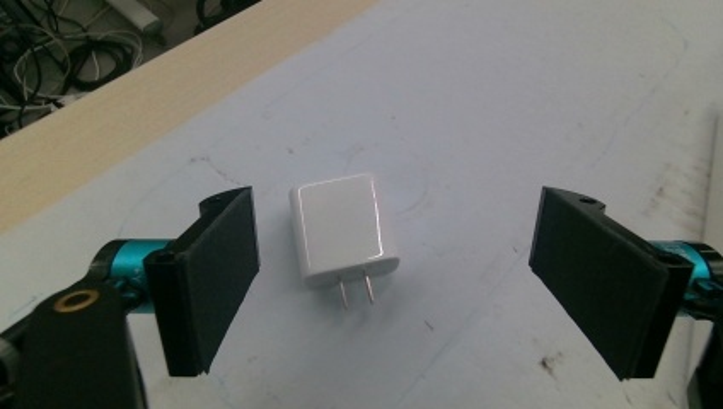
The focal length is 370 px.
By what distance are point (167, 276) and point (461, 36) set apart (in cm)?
27.8

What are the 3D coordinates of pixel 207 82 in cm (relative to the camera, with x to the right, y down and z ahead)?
(-10.7, -8.5, 25.6)

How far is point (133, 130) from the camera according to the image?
0.767ft

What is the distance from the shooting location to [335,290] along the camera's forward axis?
0.617 feet

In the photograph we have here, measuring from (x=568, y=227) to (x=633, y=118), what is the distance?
21.1 cm

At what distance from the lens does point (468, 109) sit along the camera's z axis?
9.71 inches

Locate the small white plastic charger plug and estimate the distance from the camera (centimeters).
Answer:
(341, 229), 17.5 centimeters

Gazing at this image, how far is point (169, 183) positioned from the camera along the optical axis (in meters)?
0.214

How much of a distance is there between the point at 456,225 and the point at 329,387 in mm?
106

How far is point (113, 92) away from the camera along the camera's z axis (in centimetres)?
25.0

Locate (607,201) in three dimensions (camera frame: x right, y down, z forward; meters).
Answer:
(0.145, -0.002, 0.217)

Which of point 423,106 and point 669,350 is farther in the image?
point 423,106

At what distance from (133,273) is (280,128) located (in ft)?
0.557

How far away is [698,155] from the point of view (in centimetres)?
23.4

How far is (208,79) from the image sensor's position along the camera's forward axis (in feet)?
0.845

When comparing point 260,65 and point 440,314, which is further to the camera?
point 260,65

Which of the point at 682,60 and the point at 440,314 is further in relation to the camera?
the point at 682,60

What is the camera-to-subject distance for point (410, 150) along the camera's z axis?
23.0 centimetres
